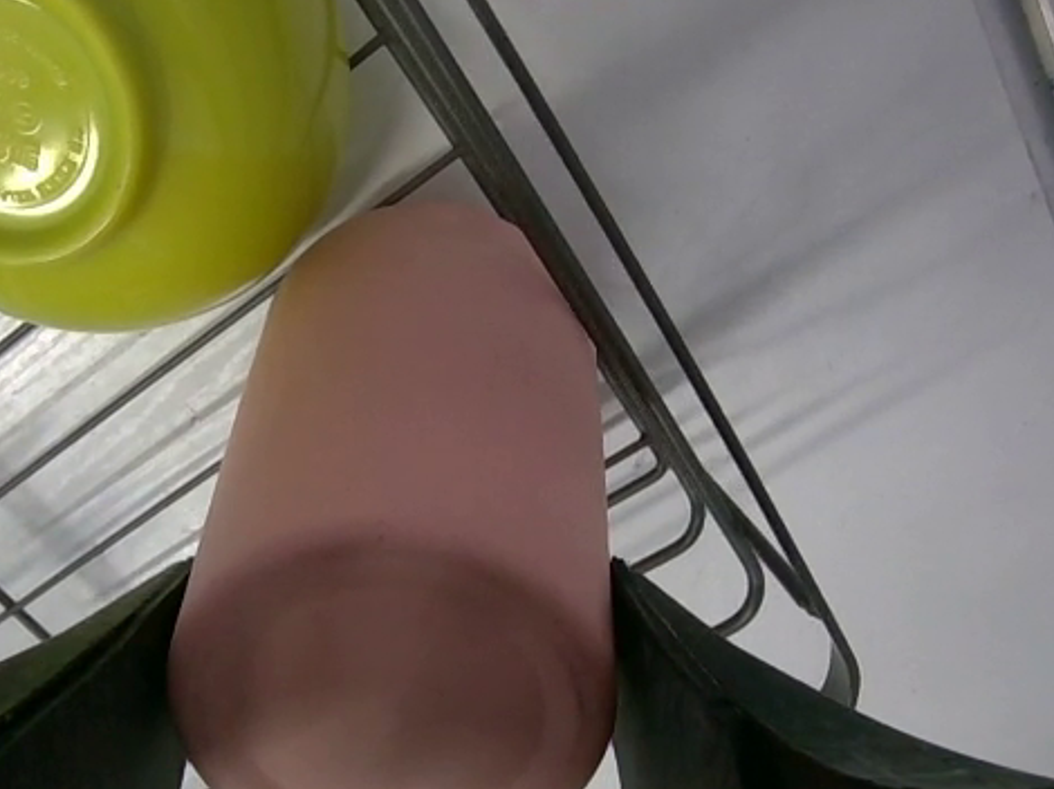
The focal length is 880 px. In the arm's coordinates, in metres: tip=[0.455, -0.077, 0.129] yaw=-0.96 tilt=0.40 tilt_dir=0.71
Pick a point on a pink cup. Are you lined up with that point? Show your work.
Pink cup: pixel (395, 684)
Spot straight below the gripper: (403, 586)
Gap right in the picture ≈ 0.002 m
Gap up in the picture ≈ 0.007 m (as if seen from straight overhead; perspective puts the point's pixel below the landing spot)
Picture right, in the arm's axes = (cos(yaw), sin(yaw)) = (cos(-0.96), sin(-0.96)) = (0.574, -0.819)
Picture up, in the arm's axes = (-sin(yaw), cos(yaw)) = (0.819, 0.574)
Move = gap right × picture right + gap up × picture up = 0.002 × (0.574, -0.819) + 0.007 × (0.819, 0.574) = (0.007, 0.002) m
Target = tip + move = (0.455, -0.077) + (0.007, 0.002) = (0.462, -0.075) m
Length of the move = √(0.007² + 0.002²) = 0.007 m
Lined up (within 0.02 m)? 0.007 < 0.02, so yes
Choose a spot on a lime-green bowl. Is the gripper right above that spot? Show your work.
Lime-green bowl: pixel (95, 133)
Spot straight below the gripper: (403, 586)
Gap right in the picture ≈ -0.054 m
Gap up in the picture ≈ 0.068 m
Picture right, in the arm's axes = (cos(yaw), sin(yaw)) = (cos(-0.96), sin(-0.96)) = (0.574, -0.819)
Picture up, in the arm's axes = (-sin(yaw), cos(yaw)) = (0.819, 0.574)
Move = gap right × picture right + gap up × picture up = -0.054 × (0.574, -0.819) + 0.068 × (0.819, 0.574) = (0.025, 0.083) m
Target = tip + move = (0.455, -0.077) + (0.025, 0.083) = (0.480, 0.006) m
Length of the move = √(0.025² + 0.083²) = 0.087 m
Lined up (within 0.02 m)? 0.087 ≥ 0.02, so no
